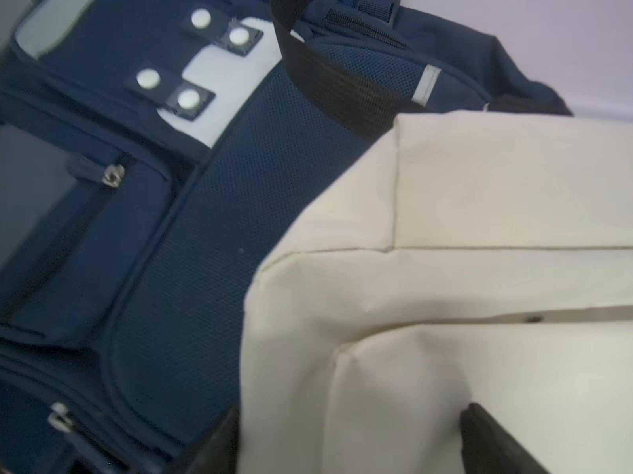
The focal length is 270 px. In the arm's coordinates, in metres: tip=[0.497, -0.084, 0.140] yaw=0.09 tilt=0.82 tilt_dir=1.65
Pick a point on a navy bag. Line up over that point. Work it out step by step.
Navy bag: at (93, 204)
Spot straight below the gripper: (348, 387)
Gap right in the image ≈ -0.133 m
Gap up in the image ≈ 0.080 m
Image right, in the arm's axes = (cos(yaw), sin(yaw)) = (cos(0.09), sin(0.09)) = (0.996, 0.090)
Image up, in the arm's axes = (-sin(yaw), cos(yaw)) = (-0.090, 0.996)
Move = gap right · image right + gap up · image up = -0.133 · (0.996, 0.090) + 0.080 · (-0.090, 0.996) = (-0.140, 0.068) m
Target = tip + move = (0.497, -0.084) + (-0.140, 0.068) = (0.357, -0.016) m
Length of the move = √((-0.140)² + 0.068²) = 0.156 m
Lined up before the move (within 0.02 m)? 0.156 ≥ 0.02, so no
